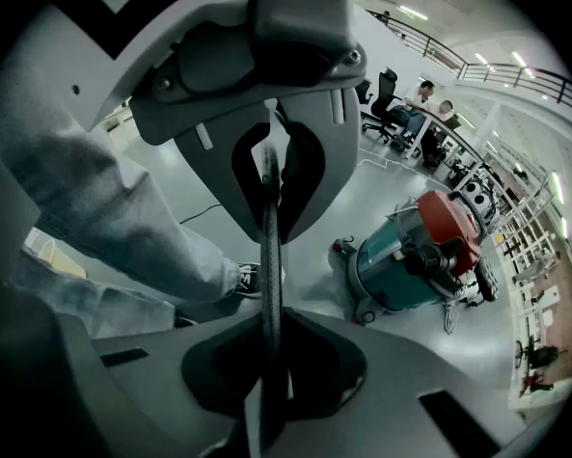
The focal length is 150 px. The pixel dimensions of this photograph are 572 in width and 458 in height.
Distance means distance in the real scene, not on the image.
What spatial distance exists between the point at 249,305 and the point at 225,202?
44.4 centimetres

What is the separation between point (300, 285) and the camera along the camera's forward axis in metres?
0.494

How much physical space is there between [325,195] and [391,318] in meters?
0.664

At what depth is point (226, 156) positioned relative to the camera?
2.90 inches

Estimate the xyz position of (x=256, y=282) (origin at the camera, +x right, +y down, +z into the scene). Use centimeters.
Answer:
(-9.3, 16.6, 43.1)

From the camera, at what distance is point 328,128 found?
7.2cm

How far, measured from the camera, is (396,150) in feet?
5.890

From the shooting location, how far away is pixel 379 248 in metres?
0.387

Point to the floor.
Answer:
[355, 198]

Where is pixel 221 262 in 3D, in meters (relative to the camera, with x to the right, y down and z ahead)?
(-0.179, 0.093, 0.376)

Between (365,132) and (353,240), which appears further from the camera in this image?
(365,132)

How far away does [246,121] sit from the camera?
0.208 ft

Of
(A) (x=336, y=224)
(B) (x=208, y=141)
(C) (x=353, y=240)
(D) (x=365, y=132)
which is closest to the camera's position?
(B) (x=208, y=141)

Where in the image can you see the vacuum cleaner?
[414, 259]

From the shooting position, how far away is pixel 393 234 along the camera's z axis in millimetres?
337

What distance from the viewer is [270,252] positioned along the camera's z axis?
0.085m

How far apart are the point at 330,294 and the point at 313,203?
486mm

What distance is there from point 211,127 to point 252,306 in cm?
49.1

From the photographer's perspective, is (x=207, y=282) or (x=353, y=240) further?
(x=353, y=240)
